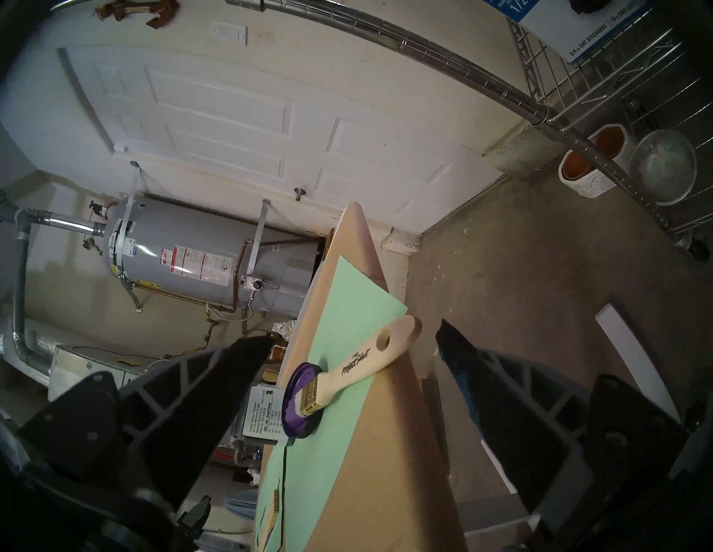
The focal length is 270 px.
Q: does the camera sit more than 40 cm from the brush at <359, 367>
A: no
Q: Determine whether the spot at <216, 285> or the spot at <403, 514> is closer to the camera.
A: The spot at <403, 514>.
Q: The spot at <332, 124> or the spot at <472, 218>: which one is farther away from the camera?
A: I think the spot at <472, 218>.
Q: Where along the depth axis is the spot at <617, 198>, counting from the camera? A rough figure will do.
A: About 66 cm.
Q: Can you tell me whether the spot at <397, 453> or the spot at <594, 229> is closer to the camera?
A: Should be the spot at <397, 453>.
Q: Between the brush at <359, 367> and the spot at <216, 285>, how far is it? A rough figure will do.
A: The distance is about 183 cm.
